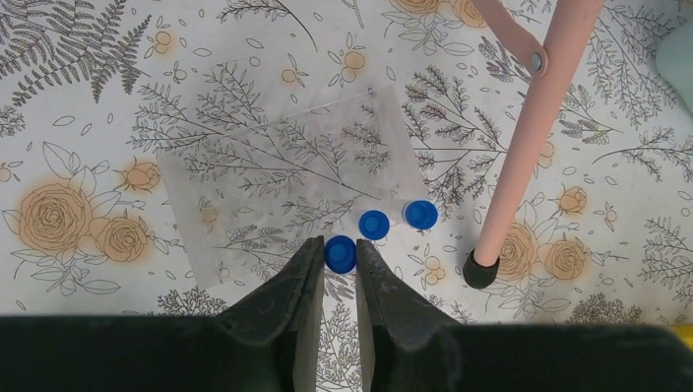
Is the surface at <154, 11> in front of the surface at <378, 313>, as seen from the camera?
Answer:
No.
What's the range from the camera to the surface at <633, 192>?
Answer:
Looks like 284 mm.
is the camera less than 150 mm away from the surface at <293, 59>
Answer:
No.
